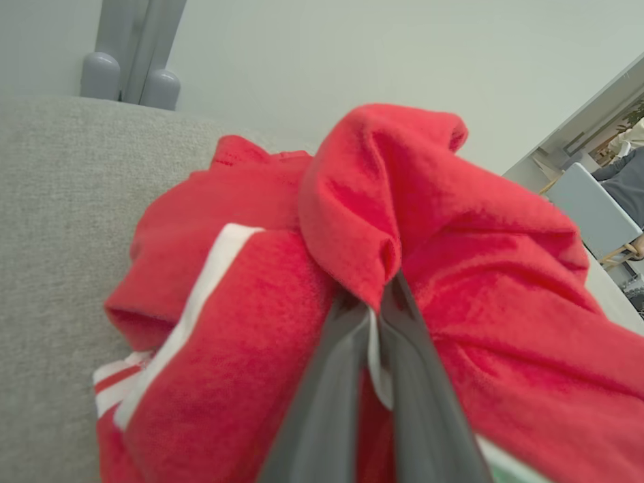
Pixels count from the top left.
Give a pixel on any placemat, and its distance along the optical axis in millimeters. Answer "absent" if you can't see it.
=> absent
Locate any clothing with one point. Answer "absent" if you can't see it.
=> (472,229)
